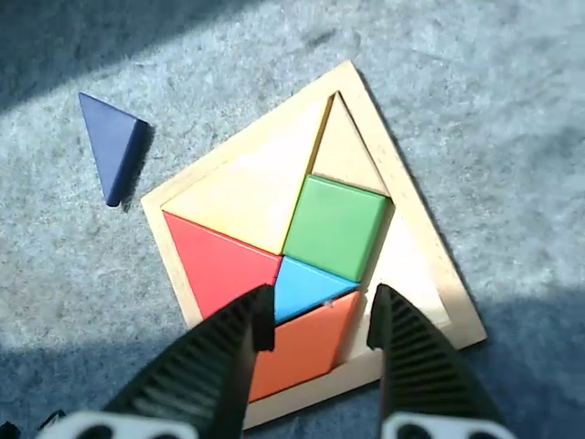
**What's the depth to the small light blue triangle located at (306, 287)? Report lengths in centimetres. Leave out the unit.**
17.4

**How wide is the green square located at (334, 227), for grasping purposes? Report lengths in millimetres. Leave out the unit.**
36

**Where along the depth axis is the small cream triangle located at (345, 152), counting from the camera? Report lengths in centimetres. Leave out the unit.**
17.0

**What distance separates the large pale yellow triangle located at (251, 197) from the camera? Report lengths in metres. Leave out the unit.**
0.185

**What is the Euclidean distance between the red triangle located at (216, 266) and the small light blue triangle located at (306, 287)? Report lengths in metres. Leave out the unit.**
0.045

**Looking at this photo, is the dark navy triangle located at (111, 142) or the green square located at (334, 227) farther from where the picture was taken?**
dark navy triangle

